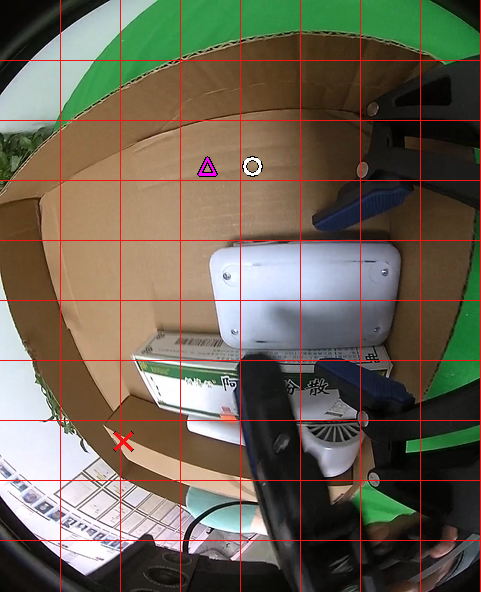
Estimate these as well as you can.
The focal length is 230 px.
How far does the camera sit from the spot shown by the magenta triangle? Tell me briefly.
Roughly 12.3 centimetres.
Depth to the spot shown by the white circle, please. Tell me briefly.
11.9 centimetres, roughly.
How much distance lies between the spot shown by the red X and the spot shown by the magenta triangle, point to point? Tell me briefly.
Straight line: 29.8 centimetres.
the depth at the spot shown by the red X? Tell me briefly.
19.8 centimetres or so.
